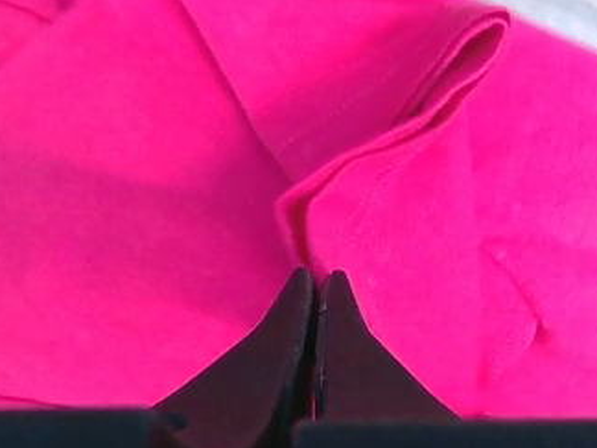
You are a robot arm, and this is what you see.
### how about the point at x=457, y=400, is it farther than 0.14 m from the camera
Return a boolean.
true

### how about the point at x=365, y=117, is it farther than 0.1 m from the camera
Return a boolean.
true

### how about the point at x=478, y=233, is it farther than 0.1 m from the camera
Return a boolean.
true

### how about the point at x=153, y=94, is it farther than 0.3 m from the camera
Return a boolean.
false

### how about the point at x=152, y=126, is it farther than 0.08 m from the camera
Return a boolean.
true

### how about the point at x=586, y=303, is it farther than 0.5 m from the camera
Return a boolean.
false

